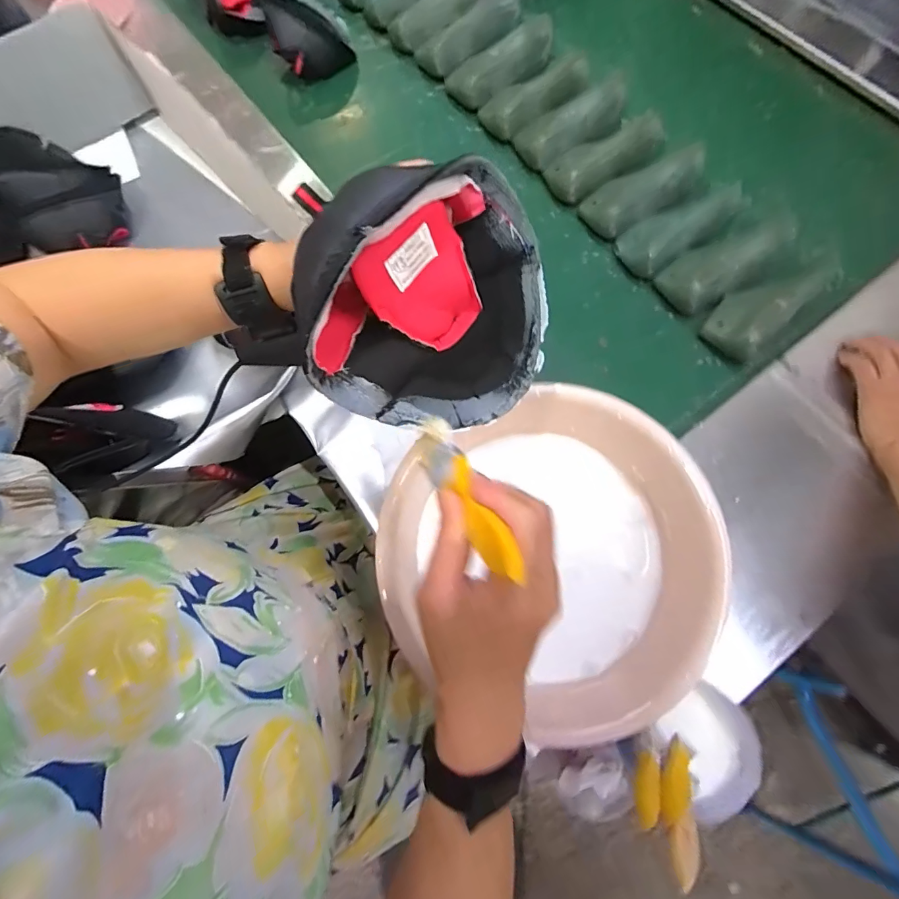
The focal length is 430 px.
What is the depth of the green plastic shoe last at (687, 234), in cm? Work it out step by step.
Edge pixels: (623, 265), (740, 187)
Real size ≈ 20.5 cm
Apparent size = √((740 - 623)² + (265 - 187)²) = 141 px
Distance = focal length × real size / apparent size = 430 × 20.5 / 141 = 62.5 cm
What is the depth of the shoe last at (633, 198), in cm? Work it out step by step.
Edge pixels: (582, 221), (705, 151)
Real size ≈ 21.0 cm
Apparent size = √((705 - 582)² + (221 - 151)²) = 142 px
Distance = focal length × real size / apparent size = 430 × 21.0 / 142 = 63.6 cm
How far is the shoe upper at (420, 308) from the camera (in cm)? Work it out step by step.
Edge pixels: (461, 156), (461, 429)
Real size ≈ 18.6 cm
Apparent size = 429 - 156 = 273 px
Distance = focal length × real size / apparent size = 430 × 18.6 / 273 = 29.3 cm
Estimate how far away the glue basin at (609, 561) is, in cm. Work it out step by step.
Edge pixels: (552, 384), (552, 749)
Real size ≈ 35.6 cm
Apparent size = 749 - 384 = 365 px
Distance = focal length × real size / apparent size = 430 × 35.6 / 365 = 41.9 cm
